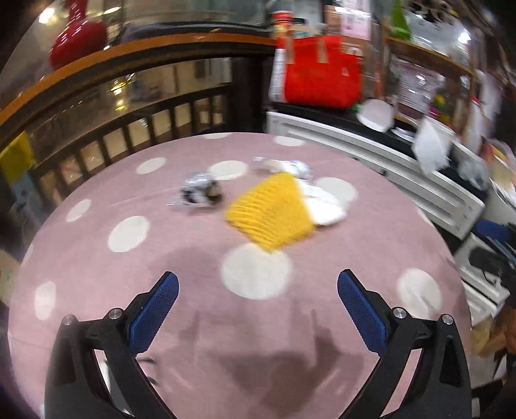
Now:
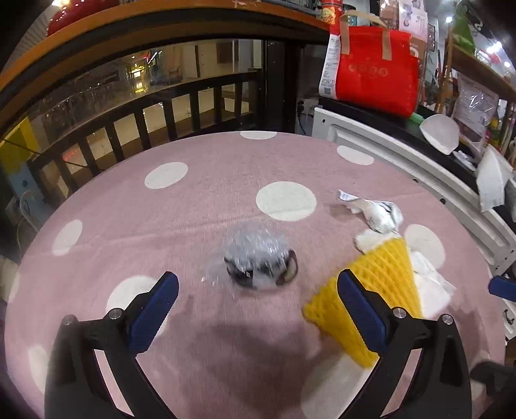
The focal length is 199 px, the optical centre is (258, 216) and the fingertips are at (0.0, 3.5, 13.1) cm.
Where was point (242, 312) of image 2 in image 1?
[192, 223]
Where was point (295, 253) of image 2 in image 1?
[224, 190]
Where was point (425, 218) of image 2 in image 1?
[342, 174]
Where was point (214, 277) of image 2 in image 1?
[178, 205]
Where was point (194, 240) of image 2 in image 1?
[168, 194]
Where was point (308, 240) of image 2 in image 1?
[236, 187]
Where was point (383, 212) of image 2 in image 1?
[288, 165]
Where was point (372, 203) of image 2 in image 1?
[280, 162]
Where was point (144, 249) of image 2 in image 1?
[135, 203]
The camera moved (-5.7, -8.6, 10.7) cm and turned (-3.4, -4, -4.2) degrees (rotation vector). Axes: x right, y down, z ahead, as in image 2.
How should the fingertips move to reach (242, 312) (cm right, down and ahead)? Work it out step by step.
In image 1: (192, 223)
Lens distortion: too large to triangulate
Depth by eye: about 14.1 cm
Right of the camera: about -1.3 cm
Down from the camera: about 7.4 cm
From the fingertips = (right, down, depth) - fingertips = (-1.3, 7.4, 14.1) - (0.0, 3.5, 13.1) = (-1.3, 3.9, 1.0) cm
Between the fingers? no
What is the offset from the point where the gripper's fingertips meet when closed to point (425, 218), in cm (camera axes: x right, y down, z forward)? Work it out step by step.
In image 1: (342, 174)
Lens distortion: too large to triangulate
Depth by eye: about 20.6 cm
Right of the camera: about 23.4 cm
Down from the camera: about 0.3 cm
From the fingertips = (right, down, depth) - fingertips = (23.4, 0.3, 20.6) - (0.0, 3.5, 13.1) = (23.4, -3.2, 7.5) cm
Between the fingers? no
